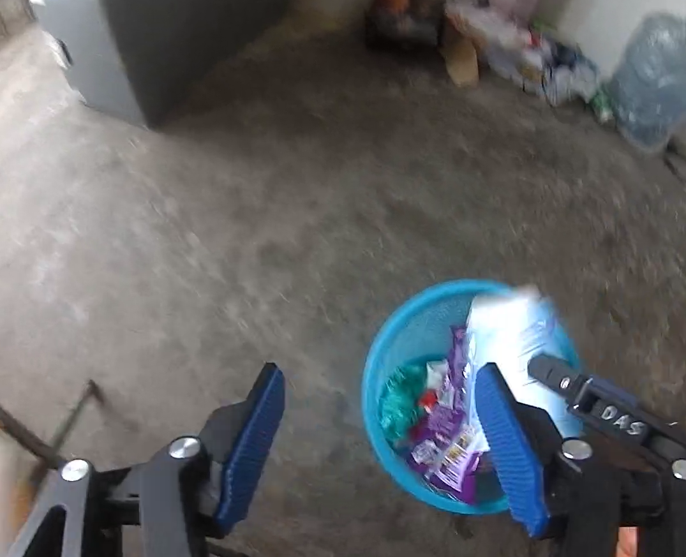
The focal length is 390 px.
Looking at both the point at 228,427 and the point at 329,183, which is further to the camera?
the point at 329,183

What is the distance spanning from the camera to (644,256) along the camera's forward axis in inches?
27.26

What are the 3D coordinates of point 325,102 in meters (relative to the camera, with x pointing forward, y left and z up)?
(0.802, 0.043, 0.386)

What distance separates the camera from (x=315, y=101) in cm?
80.3

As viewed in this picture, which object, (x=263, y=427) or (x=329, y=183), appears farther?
(x=329, y=183)

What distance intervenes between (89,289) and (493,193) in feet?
2.60

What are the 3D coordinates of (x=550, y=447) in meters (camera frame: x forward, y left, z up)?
(0.075, -0.047, -0.039)

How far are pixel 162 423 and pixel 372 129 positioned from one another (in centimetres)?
67.4

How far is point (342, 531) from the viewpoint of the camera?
0.48m

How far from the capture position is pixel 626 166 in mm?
803

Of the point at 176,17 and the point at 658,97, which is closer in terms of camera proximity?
the point at 176,17

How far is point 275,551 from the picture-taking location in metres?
0.46

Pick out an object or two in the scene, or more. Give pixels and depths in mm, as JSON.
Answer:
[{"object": "concrete floor", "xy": [247, 206], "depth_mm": 684}, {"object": "grey cabinet", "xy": [196, 8], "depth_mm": 656}, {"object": "blue basket", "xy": [383, 359], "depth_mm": 391}]

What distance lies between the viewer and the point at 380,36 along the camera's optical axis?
83.9 centimetres

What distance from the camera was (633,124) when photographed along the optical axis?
0.80 metres

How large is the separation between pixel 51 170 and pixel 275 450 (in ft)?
2.60

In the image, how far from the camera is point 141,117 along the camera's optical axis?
72.0 centimetres

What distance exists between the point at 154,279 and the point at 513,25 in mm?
1058
